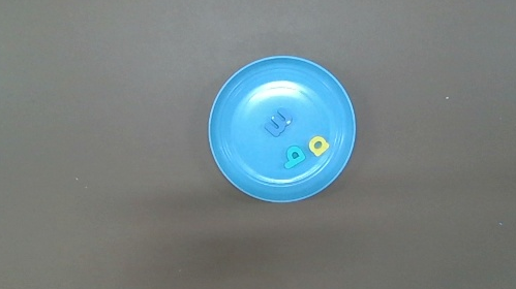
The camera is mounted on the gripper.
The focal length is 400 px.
**Let's figure out how wide the blue plate seen at column 281, row 119 is.**
0.197 metres.

